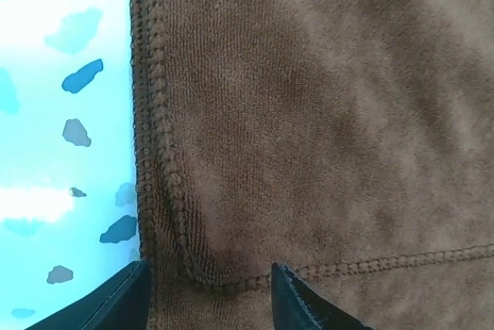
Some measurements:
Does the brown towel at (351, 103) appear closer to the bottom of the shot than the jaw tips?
No.
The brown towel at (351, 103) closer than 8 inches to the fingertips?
Yes.
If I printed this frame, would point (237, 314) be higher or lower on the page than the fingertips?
Lower.
